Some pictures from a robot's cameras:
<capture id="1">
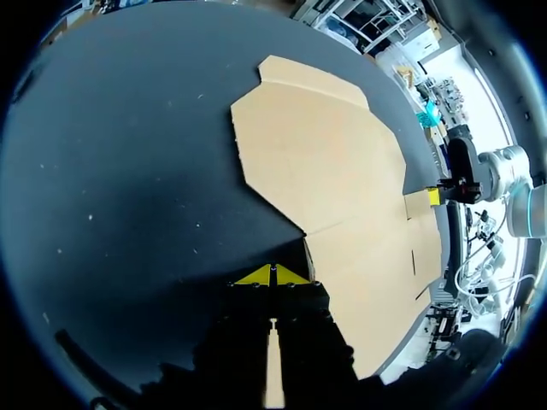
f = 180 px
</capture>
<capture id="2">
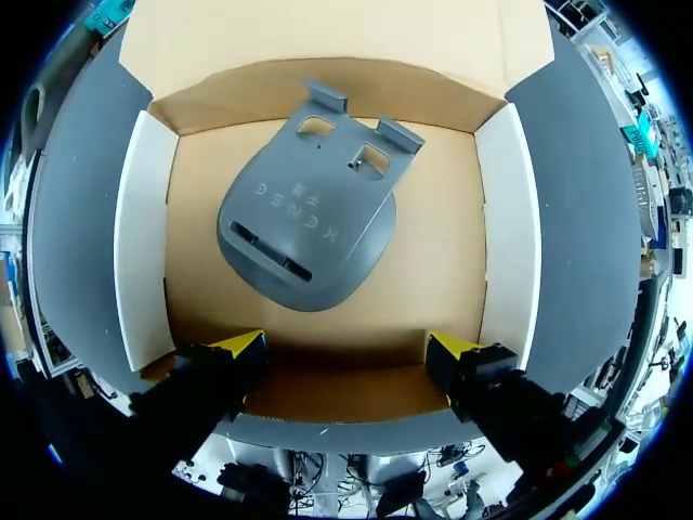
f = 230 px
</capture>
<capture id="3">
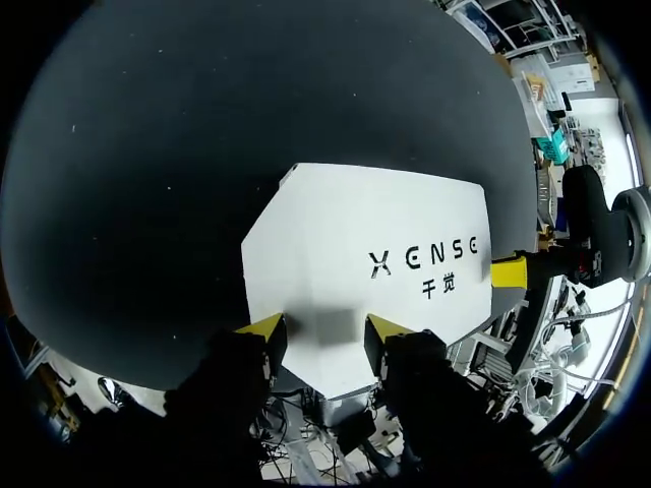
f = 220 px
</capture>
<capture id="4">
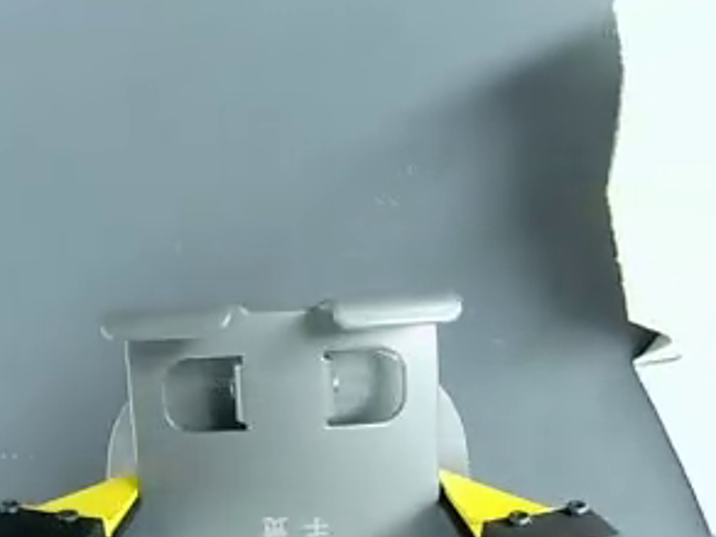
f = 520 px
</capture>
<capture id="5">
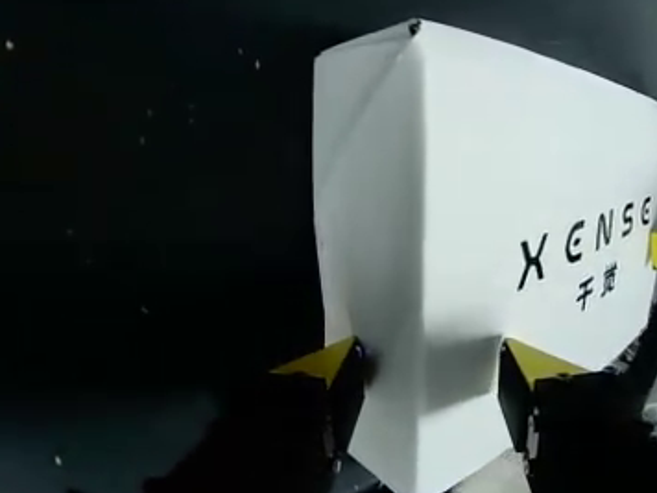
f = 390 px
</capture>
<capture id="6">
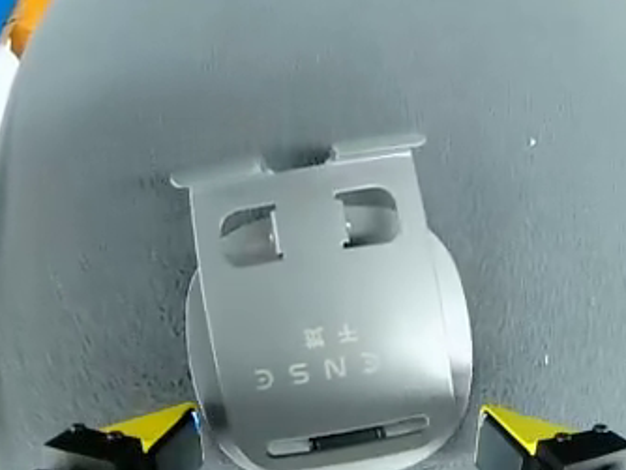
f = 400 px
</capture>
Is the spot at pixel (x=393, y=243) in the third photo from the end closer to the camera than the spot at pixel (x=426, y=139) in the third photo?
No
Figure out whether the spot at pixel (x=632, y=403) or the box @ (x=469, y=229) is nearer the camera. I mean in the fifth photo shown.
The spot at pixel (x=632, y=403)
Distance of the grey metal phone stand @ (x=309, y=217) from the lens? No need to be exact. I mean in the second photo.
About 8 cm
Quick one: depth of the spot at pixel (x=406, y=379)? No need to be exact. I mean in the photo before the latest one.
About 10 cm
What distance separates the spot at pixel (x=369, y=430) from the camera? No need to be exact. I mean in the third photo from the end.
About 9 cm
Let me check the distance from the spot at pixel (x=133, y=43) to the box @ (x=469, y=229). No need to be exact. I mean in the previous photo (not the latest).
About 9 cm
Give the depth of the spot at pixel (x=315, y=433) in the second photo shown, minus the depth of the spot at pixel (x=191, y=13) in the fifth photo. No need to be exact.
3 cm
